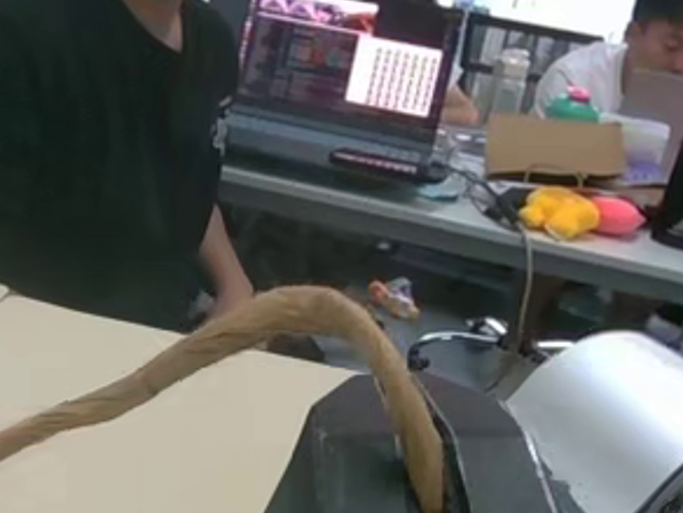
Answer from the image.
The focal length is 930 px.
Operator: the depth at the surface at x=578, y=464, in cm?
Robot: Roughly 21.5cm.
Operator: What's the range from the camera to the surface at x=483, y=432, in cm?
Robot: I'd estimate 7.5cm.
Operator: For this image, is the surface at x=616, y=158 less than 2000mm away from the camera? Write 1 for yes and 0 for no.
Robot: 1
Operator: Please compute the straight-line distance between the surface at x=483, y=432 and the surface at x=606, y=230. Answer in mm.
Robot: 1194mm
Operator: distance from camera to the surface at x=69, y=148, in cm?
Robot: The camera is 87.7cm from the surface at x=69, y=148.
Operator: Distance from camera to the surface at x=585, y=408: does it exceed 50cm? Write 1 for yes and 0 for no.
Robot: 0
